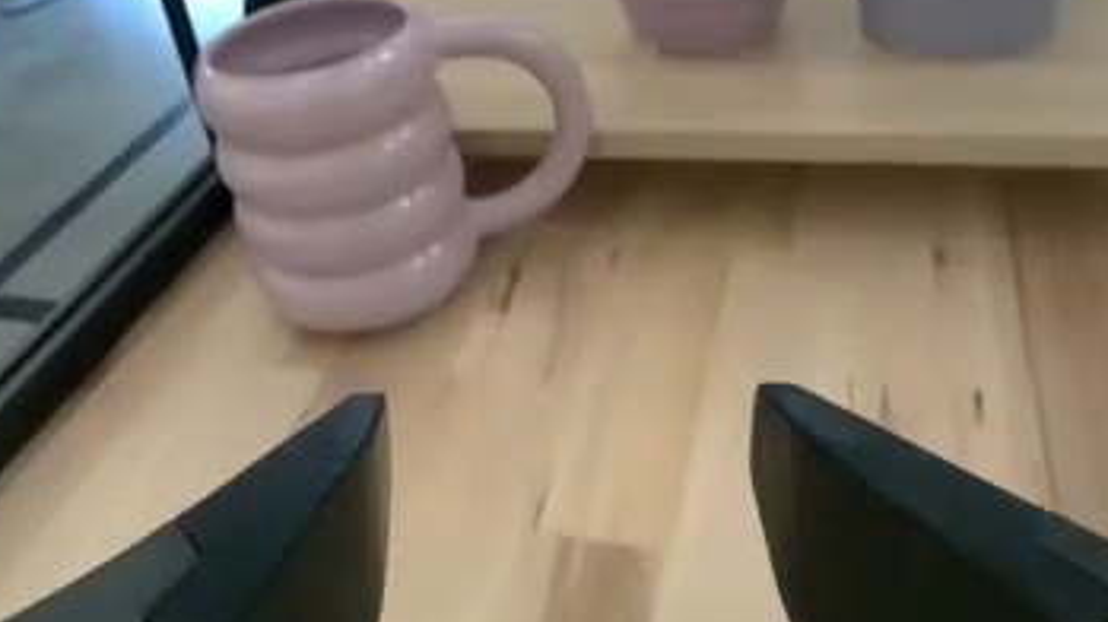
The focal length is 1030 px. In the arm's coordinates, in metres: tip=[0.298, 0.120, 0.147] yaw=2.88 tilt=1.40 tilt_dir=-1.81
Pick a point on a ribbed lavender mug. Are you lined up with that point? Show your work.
Ribbed lavender mug: at (366, 226)
Spot straight below the gripper: below the image
Gap right in the image ≈ -0.061 m
Gap up in the image ≈ 0.226 m
Image right, in the arm's axes = (cos(yaw), sin(yaw)) = (cos(2.88), sin(2.88)) = (-0.966, 0.259)
Image up, in the arm's axes = (-sin(yaw), cos(yaw)) = (-0.259, -0.966)
Move = gap right × image right + gap up × image up = -0.061 × (-0.966, 0.259) + 0.226 × (-0.259, -0.966) = (0.000, -0.234) m
New position = tip + move = (0.298, 0.120) + (0.000, -0.234) = (0.298, -0.114) m
Length of the move = √(0.000² + (-0.234)²) = 0.234 m
Lined up (within 0.02 m)? 0.234 ≥ 0.02, so no
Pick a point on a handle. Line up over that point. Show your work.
Handle: at (465, 36)
Spot straight below the gripper: below the image
Gap right in the image ≈ -0.019 m
Gap up in the image ≈ 0.261 m
Image right, in the arm's axes = (cos(yaw), sin(yaw)) = (cos(2.88), sin(2.88)) = (-0.966, 0.259)
Image up, in the arm's axes = (-sin(yaw), cos(yaw)) = (-0.259, -0.966)
Move = gap right × image right + gap up × image up = -0.019 × (-0.966, 0.259) + 0.261 × (-0.259, -0.966) = (-0.049, -0.257) m
New position = tip + move = (0.298, 0.120) + (-0.049, -0.257) = (0.249, -0.137) m
Length of the move = √((-0.049)² + (-0.257)²) = 0.262 m
Lined up before the move (within 0.02 m)? 0.262 ≥ 0.02, so no
